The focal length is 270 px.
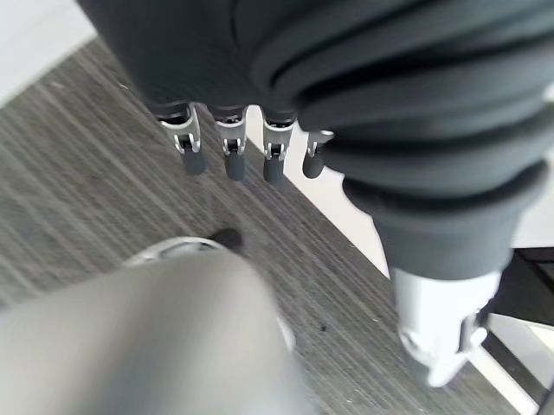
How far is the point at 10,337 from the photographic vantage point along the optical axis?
0.164 meters

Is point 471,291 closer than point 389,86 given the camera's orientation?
No

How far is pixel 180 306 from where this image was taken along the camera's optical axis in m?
0.179

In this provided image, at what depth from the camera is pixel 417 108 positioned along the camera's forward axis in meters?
0.073

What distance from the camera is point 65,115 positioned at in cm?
60.4

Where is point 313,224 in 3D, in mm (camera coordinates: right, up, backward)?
(75, -1, -673)

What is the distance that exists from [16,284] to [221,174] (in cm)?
49.0

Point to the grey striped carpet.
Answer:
[78, 173]

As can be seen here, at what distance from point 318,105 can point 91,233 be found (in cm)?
67.8

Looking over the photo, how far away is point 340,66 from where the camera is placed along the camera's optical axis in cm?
7.3

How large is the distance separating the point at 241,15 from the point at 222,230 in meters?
0.600

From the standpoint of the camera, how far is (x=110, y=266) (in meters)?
0.597

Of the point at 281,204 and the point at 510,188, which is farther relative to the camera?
the point at 281,204

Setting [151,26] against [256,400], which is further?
[256,400]

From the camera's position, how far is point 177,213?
2.053 feet

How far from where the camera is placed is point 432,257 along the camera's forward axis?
4.64 inches

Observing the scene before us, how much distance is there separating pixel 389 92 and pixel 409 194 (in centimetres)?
4.0

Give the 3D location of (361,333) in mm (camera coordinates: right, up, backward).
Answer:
(191, -271, -669)
